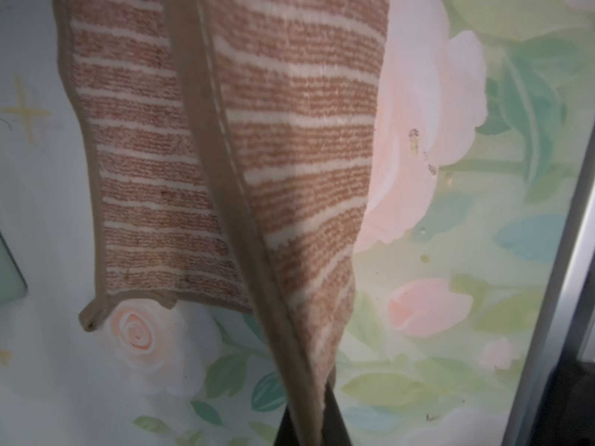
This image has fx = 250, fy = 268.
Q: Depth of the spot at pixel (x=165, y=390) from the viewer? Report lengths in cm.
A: 18.5 cm
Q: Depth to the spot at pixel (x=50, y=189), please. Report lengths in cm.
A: 16.2 cm
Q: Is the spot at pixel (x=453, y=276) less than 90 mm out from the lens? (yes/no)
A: No
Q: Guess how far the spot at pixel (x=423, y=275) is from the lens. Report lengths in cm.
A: 12.7 cm
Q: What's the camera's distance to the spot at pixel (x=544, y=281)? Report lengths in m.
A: 0.115 m
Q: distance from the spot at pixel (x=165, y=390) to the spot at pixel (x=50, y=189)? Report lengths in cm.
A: 14.5 cm
